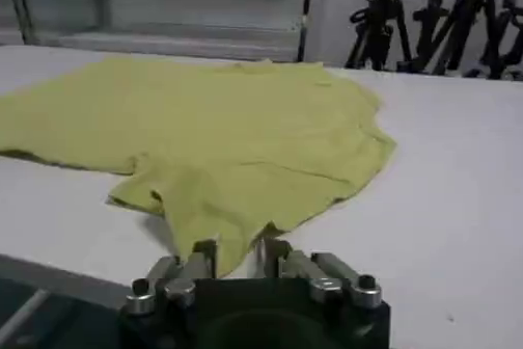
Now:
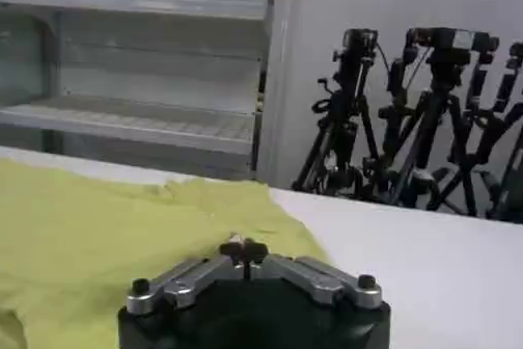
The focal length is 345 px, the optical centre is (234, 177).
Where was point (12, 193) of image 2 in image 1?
[136, 73]
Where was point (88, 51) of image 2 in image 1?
out of view
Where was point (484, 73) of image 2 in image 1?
out of view
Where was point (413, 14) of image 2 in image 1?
out of view
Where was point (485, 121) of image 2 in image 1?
[521, 19]
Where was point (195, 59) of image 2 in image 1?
out of view
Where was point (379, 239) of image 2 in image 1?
[408, 89]
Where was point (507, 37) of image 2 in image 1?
out of view
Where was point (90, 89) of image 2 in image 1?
[140, 16]
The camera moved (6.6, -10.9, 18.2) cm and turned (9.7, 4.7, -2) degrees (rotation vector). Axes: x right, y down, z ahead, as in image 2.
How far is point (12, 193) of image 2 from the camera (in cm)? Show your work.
In image 1: (136, 73)
Lens distortion: small
With the camera's turn undone = (136, 73) rotated by (-9.7, -4.7, 2) degrees = (112, 129)
Shift in x = 112 - 12 = 100 px
Pixels from centre = 112 - 234 = -122 px
Depth = (focal length * move right - pixels from centre * move ahead) / shift = (345 * 6.6 - (-122) * 18.2) / 100 = (2277 - (-2220.4)) / 100 = 4497.4 / 100 = 45.0 cm
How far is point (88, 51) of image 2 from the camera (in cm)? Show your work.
In image 1: out of view, so can't triangulate
Depth by eye: about 136.0 cm
